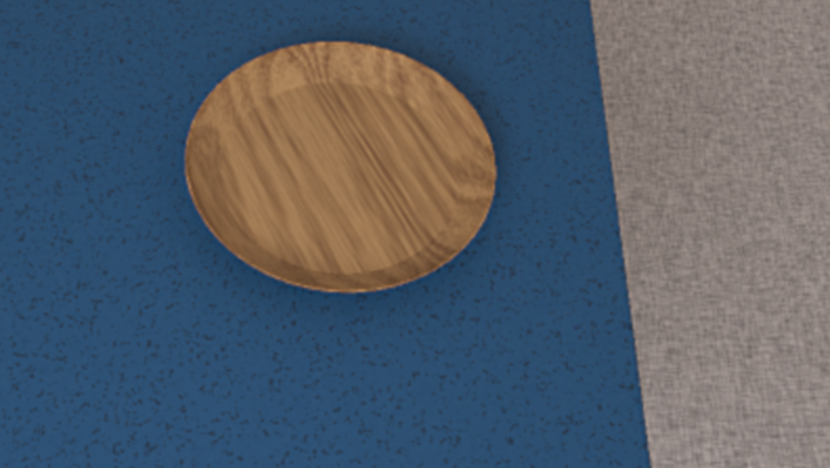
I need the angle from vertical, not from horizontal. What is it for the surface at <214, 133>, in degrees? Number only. 58
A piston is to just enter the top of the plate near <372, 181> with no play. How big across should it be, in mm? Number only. 197
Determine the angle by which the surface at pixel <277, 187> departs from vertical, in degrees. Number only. 90
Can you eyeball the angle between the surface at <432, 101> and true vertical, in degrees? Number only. 57
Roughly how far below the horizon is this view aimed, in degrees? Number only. 56
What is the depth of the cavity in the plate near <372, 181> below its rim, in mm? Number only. 17
